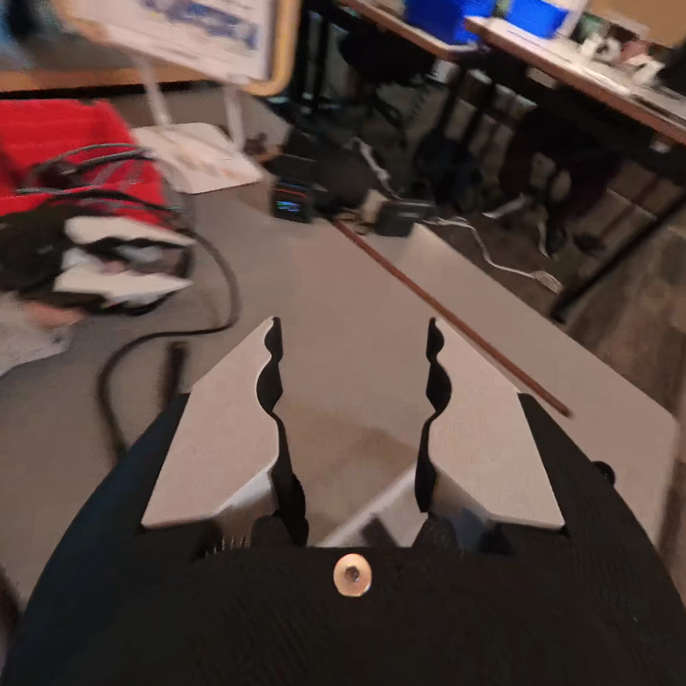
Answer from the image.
Prompt: Does the spot at 0,193 lie farther from the camera than the spot at 121,497?
Response: yes

Prompt: which one closer to camera, the spot at 573,250 or the spot at 216,172?
Response: the spot at 216,172

Prompt: Estimate how far from the lens the spot at 534,276 is.
Response: 75.5 in

Prompt: The spot at 550,233 or the spot at 217,265, which one's closer?
Response: the spot at 217,265

